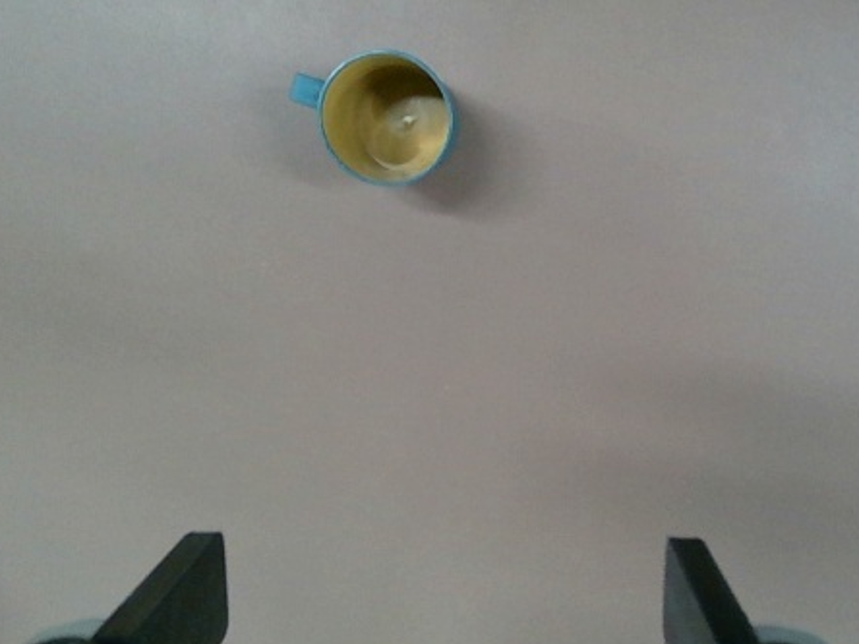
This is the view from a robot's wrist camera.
Q1. What's the offset between my fingertips and the cup, per axis of my own frame?
a: 2.8 inches right; 5.6 inches up; 16.0 inches forward
b: 2.8 inches left; 5.6 inches up; 16.0 inches forward
c: 2.8 inches right; 5.6 inches down; 16.0 inches forward
d: 2.8 inches left; 5.6 inches down; 16.0 inches forward
A1. b: 2.8 inches left; 5.6 inches up; 16.0 inches forward

